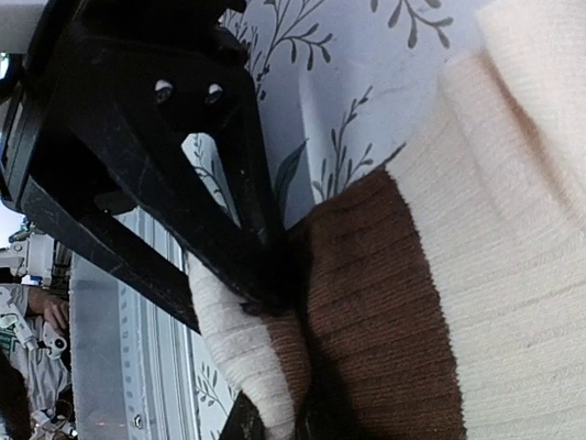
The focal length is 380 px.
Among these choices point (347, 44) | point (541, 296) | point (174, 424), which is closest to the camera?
point (541, 296)

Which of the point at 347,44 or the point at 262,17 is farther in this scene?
the point at 262,17

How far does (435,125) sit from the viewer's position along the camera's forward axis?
74 millimetres

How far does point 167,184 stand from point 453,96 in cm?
6.5

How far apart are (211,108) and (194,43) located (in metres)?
0.023

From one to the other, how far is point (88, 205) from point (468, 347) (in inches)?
3.98

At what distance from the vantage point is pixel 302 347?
89 millimetres

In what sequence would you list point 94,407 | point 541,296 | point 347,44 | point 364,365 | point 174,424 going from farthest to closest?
point 94,407 > point 174,424 > point 347,44 > point 364,365 > point 541,296

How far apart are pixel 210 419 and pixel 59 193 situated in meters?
0.111

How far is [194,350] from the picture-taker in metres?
0.161

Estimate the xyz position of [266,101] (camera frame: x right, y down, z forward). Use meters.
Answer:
(-0.010, -0.045, 0.137)

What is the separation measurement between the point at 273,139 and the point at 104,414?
327mm

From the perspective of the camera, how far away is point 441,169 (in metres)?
0.072

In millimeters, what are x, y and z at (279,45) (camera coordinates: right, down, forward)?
(-5, -67, 134)

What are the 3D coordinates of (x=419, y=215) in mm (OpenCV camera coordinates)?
(26, -1, 75)

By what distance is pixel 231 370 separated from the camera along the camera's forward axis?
0.271ft

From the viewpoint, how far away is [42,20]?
3.06 inches

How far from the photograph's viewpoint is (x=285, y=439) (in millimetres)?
70

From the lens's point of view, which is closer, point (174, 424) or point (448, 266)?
point (448, 266)

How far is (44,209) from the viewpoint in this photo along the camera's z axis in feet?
0.307

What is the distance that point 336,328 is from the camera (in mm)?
85

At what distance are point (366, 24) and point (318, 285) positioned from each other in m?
0.076

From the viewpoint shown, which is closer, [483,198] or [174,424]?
[483,198]
